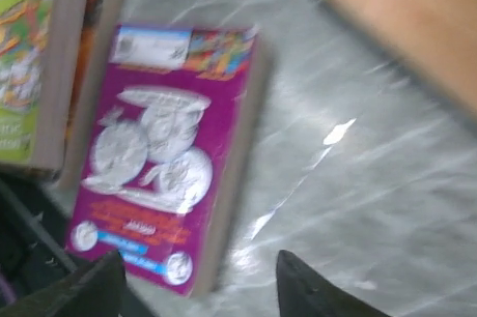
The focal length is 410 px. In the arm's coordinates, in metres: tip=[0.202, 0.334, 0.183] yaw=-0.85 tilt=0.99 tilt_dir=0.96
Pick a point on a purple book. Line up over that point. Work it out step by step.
Purple book: pixel (180, 97)
Where the gripper would land: (285, 249)
Error right in the picture ~ -0.072 m
Error up in the picture ~ 0.115 m
Picture right, in the arm's axes = (cos(yaw), sin(yaw)) = (cos(-0.85), sin(-0.85)) = (0.660, -0.751)
Picture up, in the arm's axes = (-sin(yaw), cos(yaw)) = (0.751, 0.660)
Move = error right * picture right + error up * picture up = -0.072 * (0.660, -0.751) + 0.115 * (0.751, 0.660) = (0.039, 0.130) m
Target = tip + move = (0.202, 0.334) + (0.039, 0.130) = (0.241, 0.464) m
Length of the move = sqrt(0.039**2 + 0.130**2) = 0.136 m
Lined up to begin with (within 0.02 m)? 0.136 >= 0.02, so no
